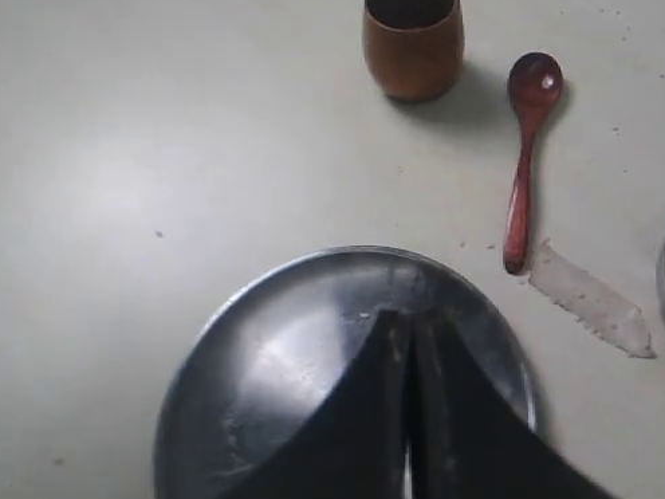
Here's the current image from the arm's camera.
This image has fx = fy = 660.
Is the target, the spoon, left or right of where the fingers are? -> right
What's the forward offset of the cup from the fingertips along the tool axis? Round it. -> about 16 inches
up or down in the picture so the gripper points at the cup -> up
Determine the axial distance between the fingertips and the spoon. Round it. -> about 16 inches
